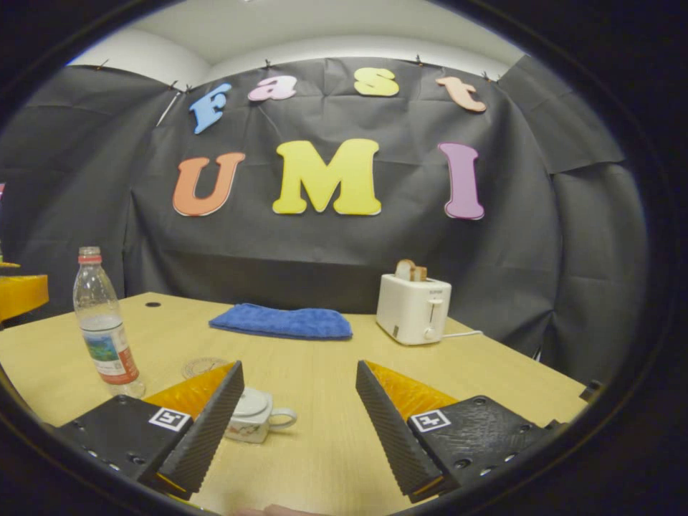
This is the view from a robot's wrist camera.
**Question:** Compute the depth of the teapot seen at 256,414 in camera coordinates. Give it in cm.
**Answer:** 15.2 centimetres.

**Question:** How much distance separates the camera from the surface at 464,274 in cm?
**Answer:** 69.4 centimetres.

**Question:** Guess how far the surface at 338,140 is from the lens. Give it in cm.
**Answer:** 72.3 centimetres.

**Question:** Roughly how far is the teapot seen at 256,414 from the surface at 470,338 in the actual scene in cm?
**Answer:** 56.2 centimetres.

